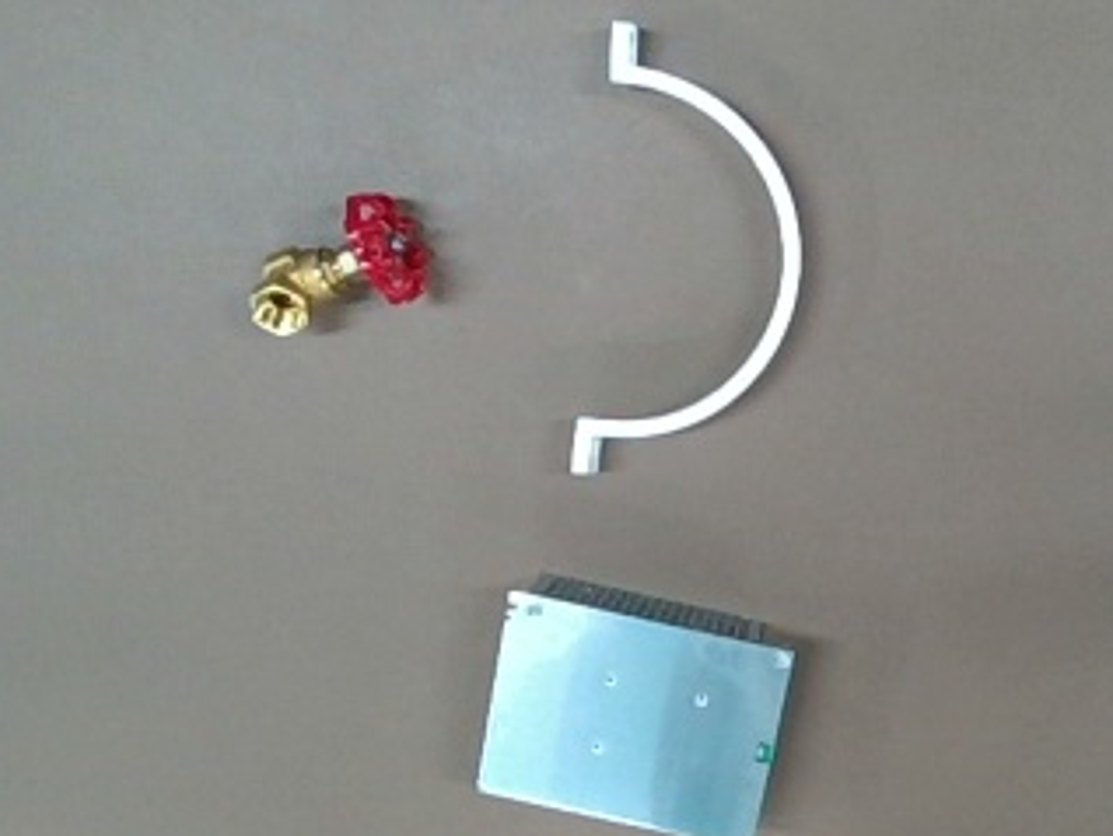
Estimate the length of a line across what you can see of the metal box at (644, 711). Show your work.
Physical span ≈ 13.1 cm
Edges: (494, 678), (778, 741)
Span in the image = √((778 - 494)² + (741 - 678)²) = 291 px
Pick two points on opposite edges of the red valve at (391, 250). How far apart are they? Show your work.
Physical span ≈ 5.1 cm
Edges: (362, 192), (415, 298)
Span in the image = √((415 - 362)² + (298 - 192)²) = 119 px
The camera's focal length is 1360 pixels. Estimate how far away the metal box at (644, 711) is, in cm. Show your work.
Depth = focal length × physical span / span in the image = 1360 × 13.1 / 291 = 61.2 cm
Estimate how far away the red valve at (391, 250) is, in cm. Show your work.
Depth = focal length × physical span / span in the image = 1360 × 5.1 / 119 = 58.3 cm
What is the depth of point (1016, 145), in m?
0.60
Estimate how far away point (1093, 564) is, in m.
0.62
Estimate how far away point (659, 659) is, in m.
0.61
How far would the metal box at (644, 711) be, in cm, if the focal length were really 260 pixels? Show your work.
Depth = focal length × physical span / span in the image = 260 × 13.1 / 291 = 11.7 cm
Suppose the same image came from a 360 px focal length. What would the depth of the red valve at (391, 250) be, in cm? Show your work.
Depth = focal length × physical span / span in the image = 360 × 5.1 / 119 = 15.4 cm
